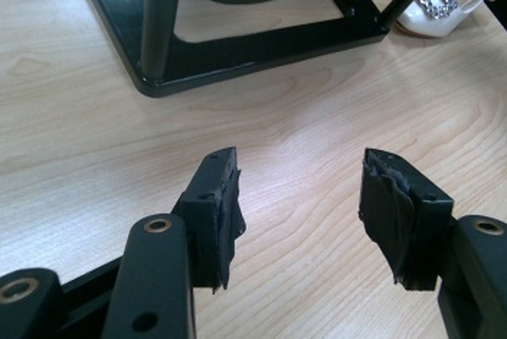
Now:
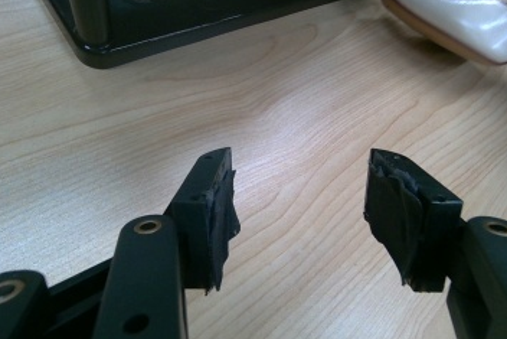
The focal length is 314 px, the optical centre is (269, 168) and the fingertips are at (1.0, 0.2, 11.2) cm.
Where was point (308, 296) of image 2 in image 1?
[316, 301]
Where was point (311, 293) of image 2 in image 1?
[318, 299]
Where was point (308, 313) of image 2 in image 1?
[315, 316]
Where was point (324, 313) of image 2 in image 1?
[329, 318]
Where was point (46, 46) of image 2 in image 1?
[112, 77]
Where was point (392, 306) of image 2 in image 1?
[387, 317]
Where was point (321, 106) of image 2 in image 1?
[332, 139]
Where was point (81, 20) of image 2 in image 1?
[146, 57]
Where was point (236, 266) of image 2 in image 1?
[255, 271]
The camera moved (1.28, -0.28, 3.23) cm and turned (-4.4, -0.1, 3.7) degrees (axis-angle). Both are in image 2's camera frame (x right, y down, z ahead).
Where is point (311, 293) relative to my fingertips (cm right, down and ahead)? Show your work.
Match in image 1: (318, 299)
Lens distortion: small
Corrected for the turn = (318, 299) rotated by (4.4, 0.1, -3.7) degrees = (325, 268)
Shift in y = 268 - 293 = -25 px
Pixels from centre = 268 - 168 = 100 px
Depth = (focal length · move down - pixels from centre · move ahead) / shift = (314 · (-0.28) - 100 · 3.23) / (-25) = (-87.92 - 323) / (-25) = -410.92 / (-25) = 16.4 cm
Right of the camera = (x - centre x) · depth / focal length = (311 - 269) · 16.4 / 314 = 2.2 cm
Down from the camera = (y - centre y) · depth / focal length = (293 - 168) · 16.4 / 314 = 6.5 cm
From the fingertips = (right, down, depth) - fingertips = (2.2, 6.5, 16.4) - (1.0, 0.2, 11.2) = (1.2, 6.3, 5.2) cm
Between the fingers? no
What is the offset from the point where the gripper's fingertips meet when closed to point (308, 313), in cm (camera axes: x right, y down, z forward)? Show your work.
Match in image 1: (315, 316)
Lens distortion: small
Corrected for the turn = (315, 316) rotated by (4.4, 0.1, -3.7) degrees = (322, 284)
Shift in y = 284 - 313 = -29 px
Pixels from centre = 284 - 168 = 116 px
Depth = (focal length · move down - pixels from centre · move ahead) / shift = (314 · (-0.28) - 116 · 3.23) / (-29) = (-87.92 - 374.68) / (-29) = -462.6 / (-29) = 16.0 cm
Right of the camera = (x - centre x) · depth / focal length = (308 - 269) · 16.0 / 314 = 2.0 cm
Down from the camera = (y - centre y) · depth / focal length = (313 - 168) · 16.0 / 314 = 7.4 cm
From the fingertips = (right, down, depth) - fingertips = (2.0, 7.4, 16.0) - (1.0, 0.2, 11.2) = (1.0, 7.2, 4.8) cm
Between the fingers? no
